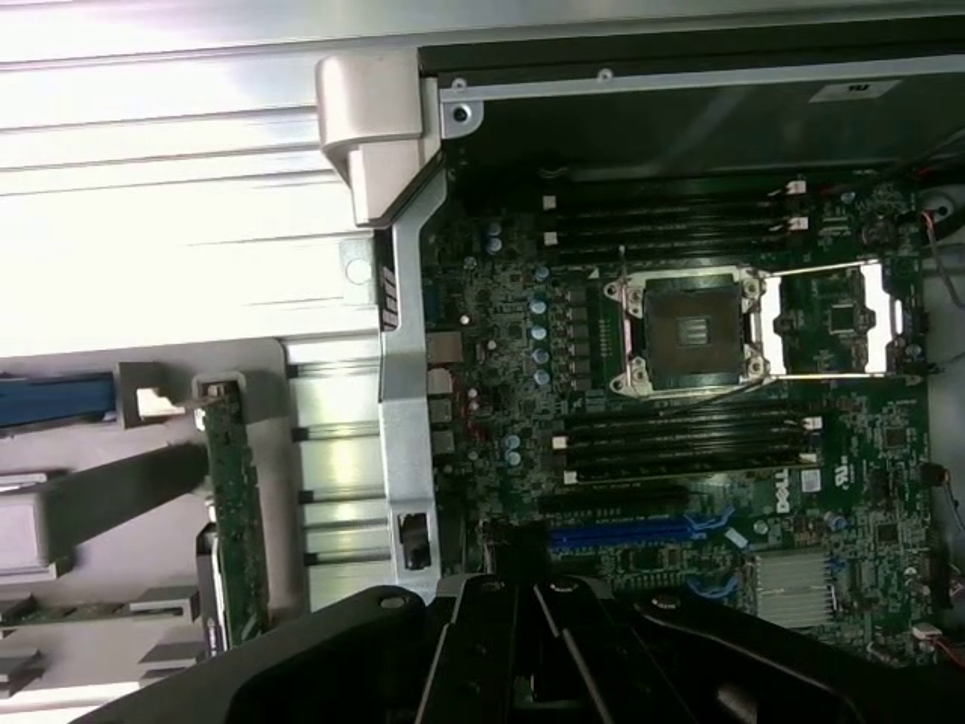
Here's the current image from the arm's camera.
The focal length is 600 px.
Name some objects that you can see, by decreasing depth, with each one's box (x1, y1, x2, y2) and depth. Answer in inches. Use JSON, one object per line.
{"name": "green circuit board", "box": [422, 172, 933, 664], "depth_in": 14.0}
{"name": "silver heat sink", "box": [757, 549, 834, 629], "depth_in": 13.9}
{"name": "blue plastic part", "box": [685, 575, 739, 600], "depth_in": 13.9}
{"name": "blue plastic part", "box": [550, 517, 727, 551], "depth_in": 13.8}
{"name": "blue plastic part", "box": [424, 285, 442, 324], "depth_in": 13.6}
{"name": "green circuit board", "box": [202, 383, 270, 647], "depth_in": 12.4}
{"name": "blue plastic part", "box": [0, 373, 116, 428], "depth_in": 10.3}

